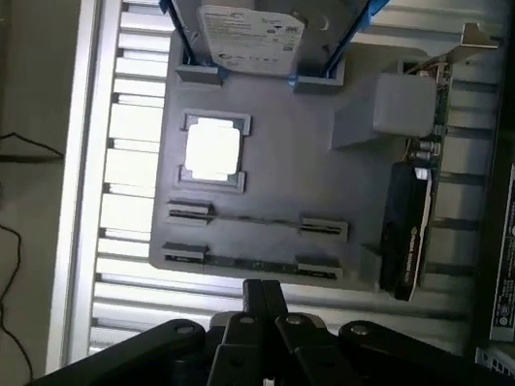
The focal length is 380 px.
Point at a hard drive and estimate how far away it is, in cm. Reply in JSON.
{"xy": [264, 18], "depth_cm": 21.0}
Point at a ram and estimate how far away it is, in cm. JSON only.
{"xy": [258, 221], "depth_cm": 31.5}
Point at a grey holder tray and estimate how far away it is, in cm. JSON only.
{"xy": [312, 160], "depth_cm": 31.9}
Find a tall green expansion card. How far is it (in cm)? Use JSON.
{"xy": [413, 227], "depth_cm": 24.6}
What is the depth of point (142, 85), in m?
0.333
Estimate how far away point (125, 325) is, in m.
0.337
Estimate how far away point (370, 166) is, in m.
0.317
